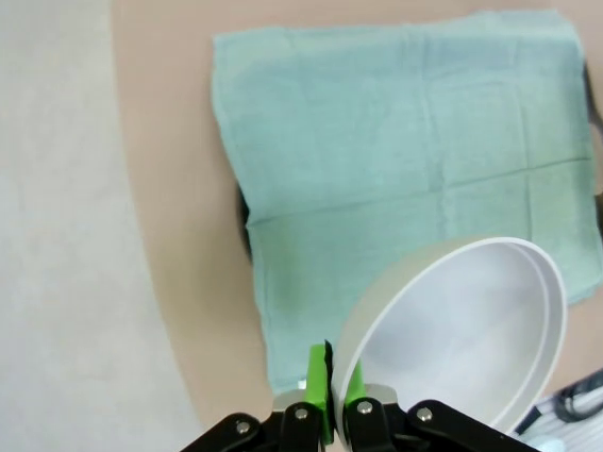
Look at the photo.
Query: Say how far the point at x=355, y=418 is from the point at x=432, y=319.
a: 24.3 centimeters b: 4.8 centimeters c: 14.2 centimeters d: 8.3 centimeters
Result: d
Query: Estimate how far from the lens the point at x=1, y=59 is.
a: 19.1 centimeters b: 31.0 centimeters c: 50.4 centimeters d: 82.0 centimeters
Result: b
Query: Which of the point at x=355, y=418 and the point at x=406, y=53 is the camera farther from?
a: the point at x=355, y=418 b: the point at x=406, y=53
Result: b
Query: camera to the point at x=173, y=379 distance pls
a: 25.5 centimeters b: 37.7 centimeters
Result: b
